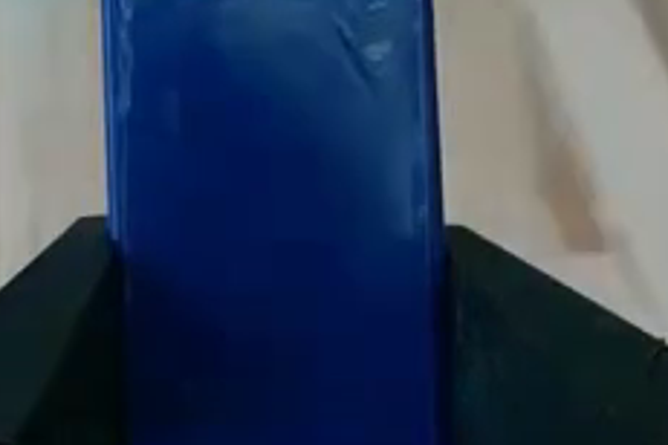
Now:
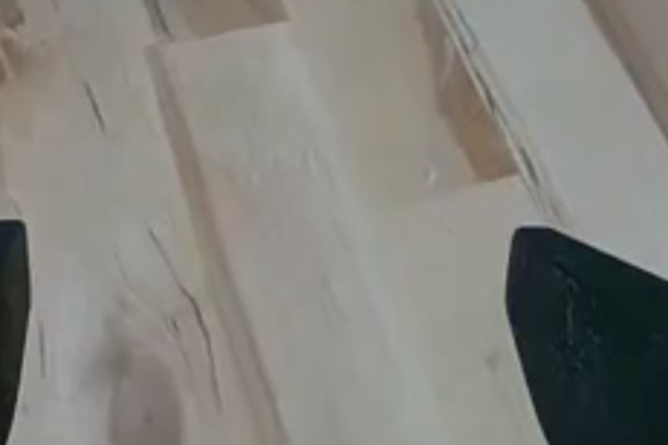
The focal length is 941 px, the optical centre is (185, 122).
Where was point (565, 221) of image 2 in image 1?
[650, 299]
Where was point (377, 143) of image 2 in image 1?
[482, 208]
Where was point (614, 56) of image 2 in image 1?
out of view
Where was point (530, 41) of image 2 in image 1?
[629, 131]
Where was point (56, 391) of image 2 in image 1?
hidden
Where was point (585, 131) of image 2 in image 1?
out of view
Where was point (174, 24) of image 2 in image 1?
hidden
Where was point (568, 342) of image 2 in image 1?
on the gripper
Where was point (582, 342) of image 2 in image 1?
on the gripper
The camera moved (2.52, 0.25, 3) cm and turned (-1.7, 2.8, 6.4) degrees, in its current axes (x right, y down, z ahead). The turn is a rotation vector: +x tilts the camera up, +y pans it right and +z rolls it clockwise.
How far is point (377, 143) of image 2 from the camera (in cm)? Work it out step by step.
Match in image 1: (482, 208)
Lens distortion: small
Corrected for the turn = (482, 208) rotated by (1.7, -2.8, -6.4) degrees = (438, 148)
Disparity in x = 438 − 377 = 61 px
Pixels from centre = 438 − 185 = 253 px
Depth = (focal length × move right − pixels from centre × move ahead) ÷ disparity = (941 × 2.52 − 253 × 3) ÷ 61 = (2371.32 − 759) ÷ 61 = 1612.32 ÷ 61 = 26.4 cm
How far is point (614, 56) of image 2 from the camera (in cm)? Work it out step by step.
Match in image 1: out of view, so can't triangulate
Depth by eye ≈ 27.2 cm
